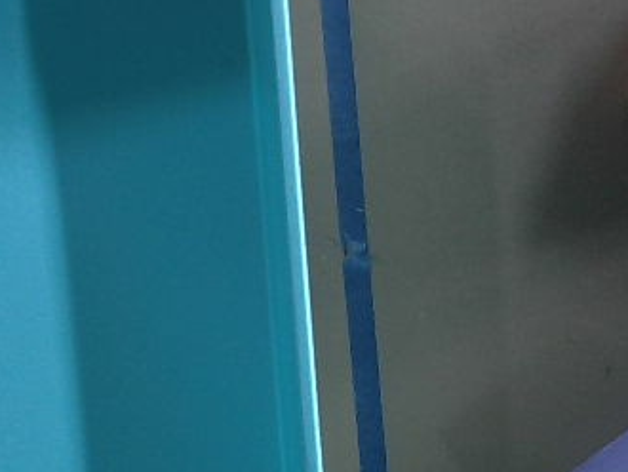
1. Could you check if the spot at (556, 250) is closer to the camera than 60 cm? Answer yes or no.
yes
2. How far away does the spot at (246, 176) sit from the point where this was shot (centimetres)?
32.1 cm
3. For this image, determine the depth of the spot at (518, 113). Measure in centimetres.
32.5 cm
